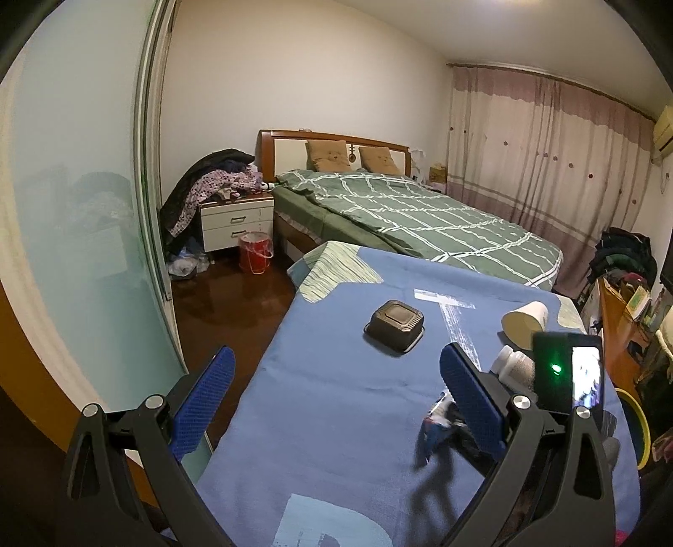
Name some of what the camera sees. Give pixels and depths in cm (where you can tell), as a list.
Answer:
- cup (524, 324): 31.7 cm
- wrapper (438, 421): 20.0 cm
- frosted sliding door (84, 232)
- tray (394, 326): 31.2 cm
- green checked cover (421, 219): 157.8 cm
- yellow-rimmed bin (639, 425)

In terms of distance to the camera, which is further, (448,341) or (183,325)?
(183,325)

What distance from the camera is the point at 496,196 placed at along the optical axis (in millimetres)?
2645

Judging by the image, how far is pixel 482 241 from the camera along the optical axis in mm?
1352

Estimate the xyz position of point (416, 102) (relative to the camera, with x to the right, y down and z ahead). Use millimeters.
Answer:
(1034, -2201, 2597)

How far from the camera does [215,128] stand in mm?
1704

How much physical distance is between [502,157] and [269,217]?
9.212 feet

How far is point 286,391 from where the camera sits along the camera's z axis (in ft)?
0.81

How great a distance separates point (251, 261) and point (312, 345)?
1588 mm

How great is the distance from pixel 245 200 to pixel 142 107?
3.487ft

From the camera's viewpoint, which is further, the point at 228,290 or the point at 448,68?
the point at 448,68

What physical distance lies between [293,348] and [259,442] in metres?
0.13

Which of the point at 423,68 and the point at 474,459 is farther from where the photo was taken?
the point at 423,68

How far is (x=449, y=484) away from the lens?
160mm

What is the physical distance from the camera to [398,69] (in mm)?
2234

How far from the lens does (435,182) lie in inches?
129.95

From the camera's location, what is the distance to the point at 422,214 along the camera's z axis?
5.588 ft

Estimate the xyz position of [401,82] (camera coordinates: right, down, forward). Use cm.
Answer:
(79.5, -232.0, 235.1)
